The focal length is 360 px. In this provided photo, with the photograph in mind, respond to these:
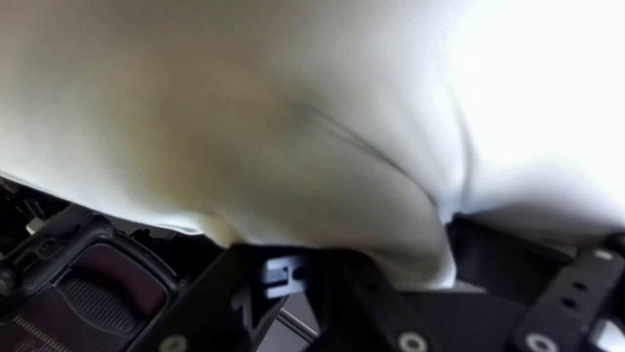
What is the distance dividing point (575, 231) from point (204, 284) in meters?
0.130

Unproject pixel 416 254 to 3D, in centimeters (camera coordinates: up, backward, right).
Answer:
(-2.6, -11.8, 3.4)

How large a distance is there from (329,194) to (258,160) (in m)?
0.026

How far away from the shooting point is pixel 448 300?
3.67 inches

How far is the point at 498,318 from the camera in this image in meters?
0.084

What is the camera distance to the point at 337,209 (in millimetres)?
117

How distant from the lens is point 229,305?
0.285ft

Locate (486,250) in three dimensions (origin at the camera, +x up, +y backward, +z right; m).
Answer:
(-0.022, -0.109, 0.052)

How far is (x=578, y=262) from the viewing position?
4.20 inches

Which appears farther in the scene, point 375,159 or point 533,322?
point 375,159

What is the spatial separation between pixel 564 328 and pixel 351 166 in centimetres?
6.8

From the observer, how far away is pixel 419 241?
11.7 cm

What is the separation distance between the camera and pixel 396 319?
0.074m

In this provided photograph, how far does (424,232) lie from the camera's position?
0.118m

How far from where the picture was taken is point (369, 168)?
11.7 cm

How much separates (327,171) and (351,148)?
0.011 metres

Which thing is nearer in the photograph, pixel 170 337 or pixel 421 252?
pixel 170 337

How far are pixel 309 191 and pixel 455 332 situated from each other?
0.193 feet

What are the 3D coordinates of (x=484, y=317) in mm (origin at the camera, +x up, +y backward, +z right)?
(-34, -87, 41)

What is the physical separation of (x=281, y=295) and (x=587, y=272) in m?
0.090
